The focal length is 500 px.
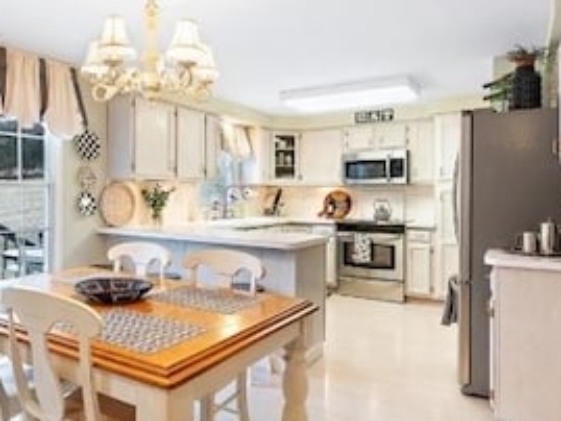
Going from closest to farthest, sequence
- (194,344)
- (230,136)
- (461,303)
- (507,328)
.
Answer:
1. (194,344)
2. (507,328)
3. (461,303)
4. (230,136)

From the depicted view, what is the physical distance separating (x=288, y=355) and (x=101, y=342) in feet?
3.14

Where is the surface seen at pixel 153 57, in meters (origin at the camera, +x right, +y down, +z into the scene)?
(-0.60, -0.70, 2.20)

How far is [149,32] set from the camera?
2.19 metres

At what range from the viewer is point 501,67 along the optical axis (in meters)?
4.53

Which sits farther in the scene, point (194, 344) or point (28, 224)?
point (28, 224)

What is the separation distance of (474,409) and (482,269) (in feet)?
2.74

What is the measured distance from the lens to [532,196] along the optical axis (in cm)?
331

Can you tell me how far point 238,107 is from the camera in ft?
20.2

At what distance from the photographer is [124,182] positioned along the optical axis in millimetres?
4555

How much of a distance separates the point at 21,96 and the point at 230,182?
3.34 meters

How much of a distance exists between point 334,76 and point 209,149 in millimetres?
1521

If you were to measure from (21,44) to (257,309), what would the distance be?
276cm

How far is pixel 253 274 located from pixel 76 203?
88.7 inches

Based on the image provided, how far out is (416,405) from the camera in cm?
330

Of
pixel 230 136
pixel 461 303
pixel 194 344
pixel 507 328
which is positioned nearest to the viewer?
pixel 194 344

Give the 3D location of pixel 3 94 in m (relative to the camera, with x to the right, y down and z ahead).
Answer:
(-2.09, -0.87, 3.40)

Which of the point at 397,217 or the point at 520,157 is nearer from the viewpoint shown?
the point at 520,157

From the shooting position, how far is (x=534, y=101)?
344 cm

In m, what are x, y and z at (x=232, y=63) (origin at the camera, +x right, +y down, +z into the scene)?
(-0.46, -1.27, 4.25)

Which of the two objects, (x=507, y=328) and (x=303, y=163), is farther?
(x=303, y=163)

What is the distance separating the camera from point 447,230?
243 inches

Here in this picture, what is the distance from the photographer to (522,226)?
3341 mm
